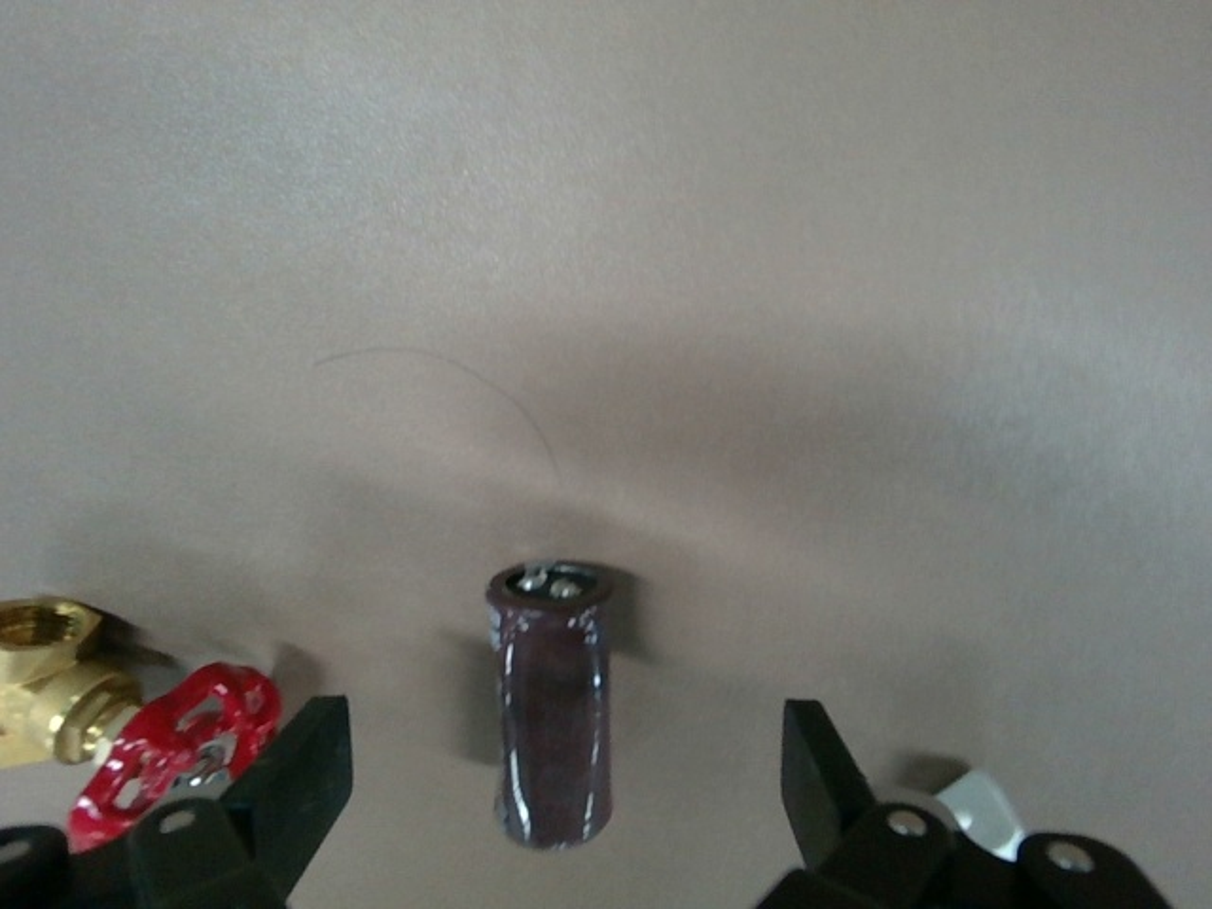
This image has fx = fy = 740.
Width of the dark maroon capacitor near (553,711) please.
1. 2.5 cm
2. 1.4 cm
3. 0.7 cm
1. 2.5 cm
How long is the dark maroon capacitor near (553,711) physically?
1. 4.1 cm
2. 17.4 cm
3. 10.8 cm
4. 6.7 cm
4. 6.7 cm
Measure how far the red handwheel near (156,739) and the dark maroon capacitor near (553,711) are from each other.
1. 8.5 cm
2. 4.6 cm
3. 2.5 cm
1. 8.5 cm
Distance of the dark maroon capacitor near (553,711) from the lens?
1. 9.1 cm
2. 16.3 cm
3. 29.2 cm
2. 16.3 cm
